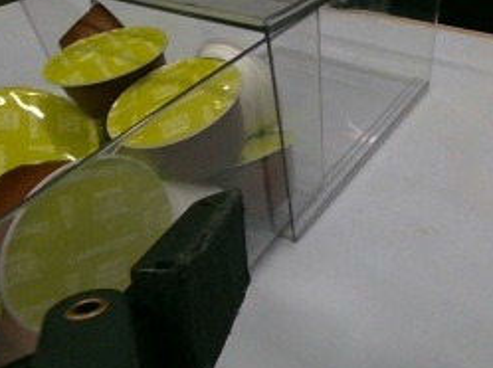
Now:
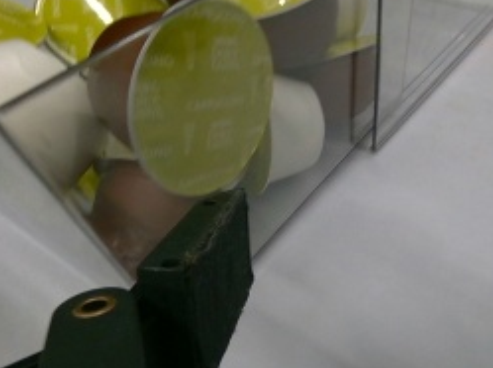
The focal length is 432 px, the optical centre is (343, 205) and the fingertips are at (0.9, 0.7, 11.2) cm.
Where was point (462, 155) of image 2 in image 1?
[381, 239]
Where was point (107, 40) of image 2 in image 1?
out of view
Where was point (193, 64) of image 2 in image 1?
[71, 222]
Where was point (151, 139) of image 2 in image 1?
[29, 298]
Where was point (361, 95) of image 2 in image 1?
[276, 193]
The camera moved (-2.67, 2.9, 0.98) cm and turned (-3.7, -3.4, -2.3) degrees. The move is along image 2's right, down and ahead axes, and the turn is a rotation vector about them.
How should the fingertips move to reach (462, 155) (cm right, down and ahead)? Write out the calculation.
Same point in image 1: (381, 239)
Lens distortion: small
Corrected for the turn = (381, 239) rotated by (3.7, 3.4, 2.3) degrees = (406, 213)
Shift in y = 213 - 155 = 58 px
Pixels from centre = 213 - 205 = 8 px
Depth = (focal length * move down - pixels from centre * move ahead) / shift = (432 * 2.9 - 8 * 0.98) / 58 = (1252.8 - 7.84) / 58 = 1244.96 / 58 = 21.5 cm
Right of the camera = (x - centre x) * depth / focal length = (462 - 343) * 21.5 / 432 = 5.9 cm
Down from the camera = (y - centre y) * depth / focal length = (155 - 205) * 21.5 / 432 = -2.5 cm
Offset = (right, down, depth) - fingertips = (5.9, -2.5, 21.5) - (0.9, 0.7, 11.2) = (5.0, -3.2, 10.3) cm
Between the fingers? no
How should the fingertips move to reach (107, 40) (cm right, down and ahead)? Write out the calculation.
Same point in image 1: out of view, so can't triangulate
Estimated depth ≈ 11.0 cm
Right of the camera = (x - centre x) * depth / focal length = (107 - 343) * 11.0 / 432 = -6.0 cm
Down from the camera = (y - centre y) * depth / focal length = (40 - 205) * 11.0 / 432 = -4.2 cm
Offset = (right, down, depth) - fingertips = (-6.0, -4.2, 11.0) - (0.9, 0.7, 11.2) = (-6.9, -4.9, -0.2) cm
Between the fingers? no
